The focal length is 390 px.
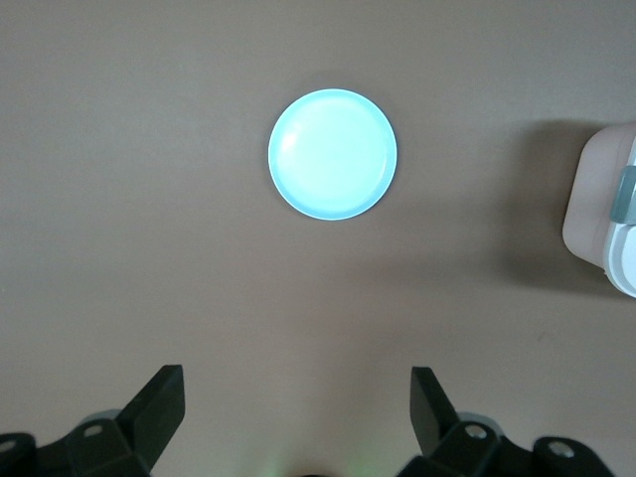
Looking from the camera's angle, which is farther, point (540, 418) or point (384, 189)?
point (540, 418)

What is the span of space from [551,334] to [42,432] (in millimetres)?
887

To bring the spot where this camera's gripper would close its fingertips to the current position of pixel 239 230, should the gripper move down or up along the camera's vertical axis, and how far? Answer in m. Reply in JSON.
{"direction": "up", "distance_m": 0.082}

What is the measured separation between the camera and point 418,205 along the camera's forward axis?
1.922 feet

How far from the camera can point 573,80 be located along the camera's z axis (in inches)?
21.55

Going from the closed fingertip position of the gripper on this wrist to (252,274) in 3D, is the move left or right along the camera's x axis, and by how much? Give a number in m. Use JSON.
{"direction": "left", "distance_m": 0.097}

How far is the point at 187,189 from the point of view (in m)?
0.585

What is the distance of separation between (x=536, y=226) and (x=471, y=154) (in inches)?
5.99

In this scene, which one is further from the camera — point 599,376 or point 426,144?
point 599,376

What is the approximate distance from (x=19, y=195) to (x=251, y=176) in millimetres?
363

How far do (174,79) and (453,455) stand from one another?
595 millimetres

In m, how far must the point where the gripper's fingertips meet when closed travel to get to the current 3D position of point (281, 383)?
0.517

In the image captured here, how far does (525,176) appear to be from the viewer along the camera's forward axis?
575 millimetres

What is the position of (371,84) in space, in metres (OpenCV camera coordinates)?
(0.072, -0.227, 0.552)

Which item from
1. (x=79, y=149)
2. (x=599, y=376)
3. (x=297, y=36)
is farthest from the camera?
(x=599, y=376)

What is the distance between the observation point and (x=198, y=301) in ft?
2.035

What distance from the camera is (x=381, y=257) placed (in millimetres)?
603

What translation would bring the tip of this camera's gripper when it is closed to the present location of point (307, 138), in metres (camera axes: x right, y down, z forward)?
(-0.009, -0.214, 0.398)

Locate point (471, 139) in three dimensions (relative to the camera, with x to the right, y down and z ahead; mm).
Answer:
(222, -152, 566)

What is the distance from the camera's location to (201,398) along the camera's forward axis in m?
0.655

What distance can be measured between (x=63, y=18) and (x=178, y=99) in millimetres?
190

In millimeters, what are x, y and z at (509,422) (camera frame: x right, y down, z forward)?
(325, 311, 659)

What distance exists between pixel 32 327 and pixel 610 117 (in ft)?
3.149

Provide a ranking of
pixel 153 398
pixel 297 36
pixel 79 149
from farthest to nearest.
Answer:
pixel 79 149
pixel 297 36
pixel 153 398

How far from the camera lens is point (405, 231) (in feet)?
1.948

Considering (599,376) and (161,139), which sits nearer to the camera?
(161,139)

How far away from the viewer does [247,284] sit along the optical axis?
614 mm
